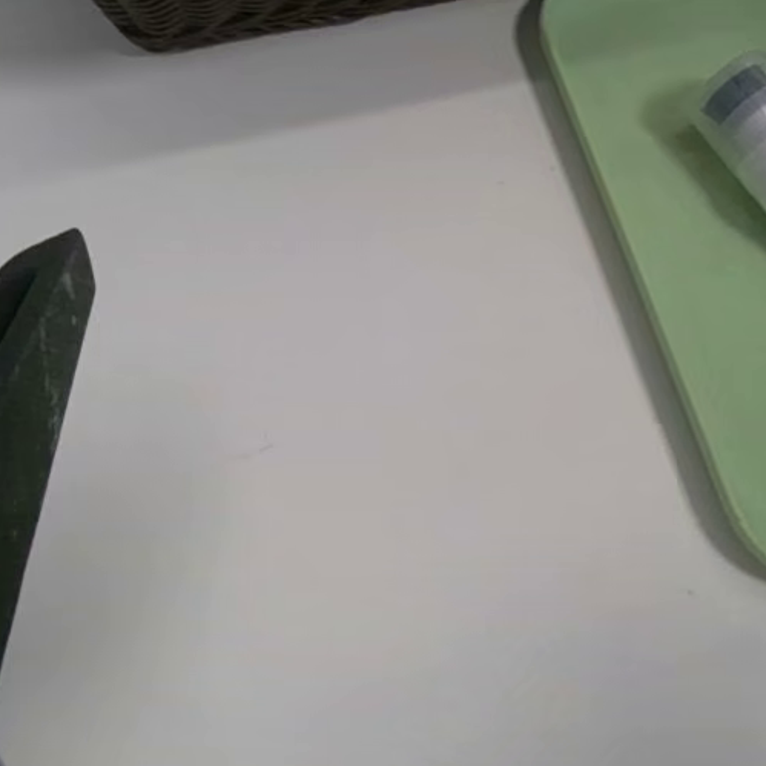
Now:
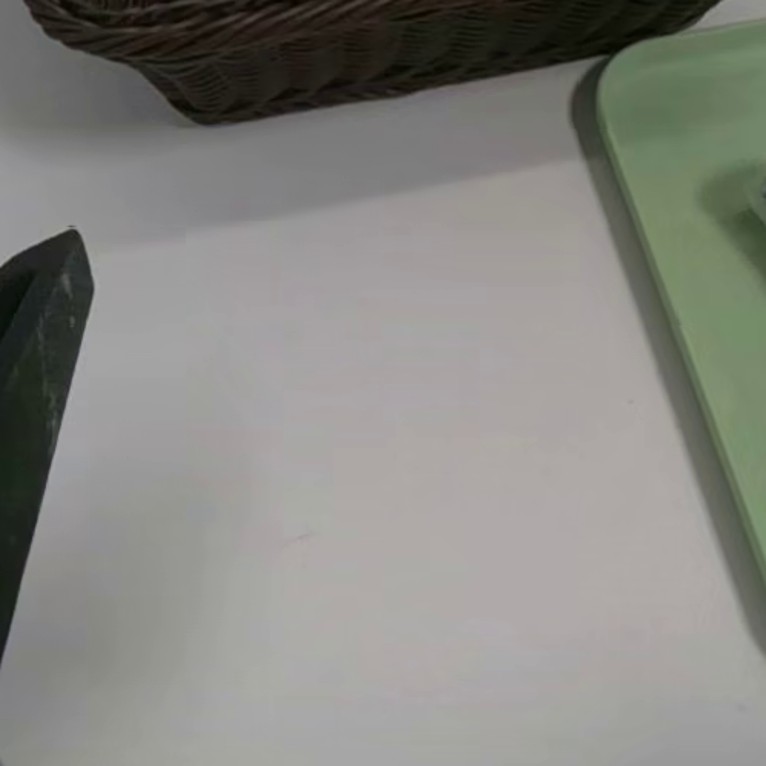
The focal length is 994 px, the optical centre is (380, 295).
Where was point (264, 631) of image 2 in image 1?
[229, 540]
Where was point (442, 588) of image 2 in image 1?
[403, 492]
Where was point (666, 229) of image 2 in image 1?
[612, 146]
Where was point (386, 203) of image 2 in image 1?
[337, 126]
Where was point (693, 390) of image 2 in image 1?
[640, 297]
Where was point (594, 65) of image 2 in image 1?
out of view
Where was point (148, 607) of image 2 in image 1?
[112, 521]
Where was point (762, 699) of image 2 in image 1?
[712, 584]
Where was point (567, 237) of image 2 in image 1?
[515, 155]
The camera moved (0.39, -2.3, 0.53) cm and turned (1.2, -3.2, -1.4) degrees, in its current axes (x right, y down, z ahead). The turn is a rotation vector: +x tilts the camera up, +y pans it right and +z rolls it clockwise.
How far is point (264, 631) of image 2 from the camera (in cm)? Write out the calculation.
Match in image 1: (229, 540)
Lens distortion: small
Corrected for the turn = (229, 540) rotated by (-1.2, 3.2, 1.4) degrees = (279, 557)
Shift in y = 557 − 631 = -74 px
Pixels from centre = 557 − 295 = 262 px
Depth = (focal length × move down − pixels from centre × move ahead) ÷ shift = (994 × (-2.3) − 262 × 0.53) ÷ (-74) = (-2286.2 − 138.86) ÷ (-74) = -2425.06 ÷ (-74) = 32.8 cm
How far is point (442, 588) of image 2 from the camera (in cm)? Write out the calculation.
Match in image 1: (403, 492)
Lens distortion: small
Corrected for the turn = (403, 492) rotated by (-1.2, 3.2, 1.4) degrees = (454, 515)
Shift in y = 515 − 588 = -73 px
Pixels from centre = 515 − 295 = 220 px
Depth = (focal length × move down − pixels from centre × move ahead) ÷ shift = (994 × (-2.3) − 220 × 0.53) ÷ (-73) = (-2286.2 − 116.6) ÷ (-73) = -2402.8 ÷ (-73) = 32.9 cm
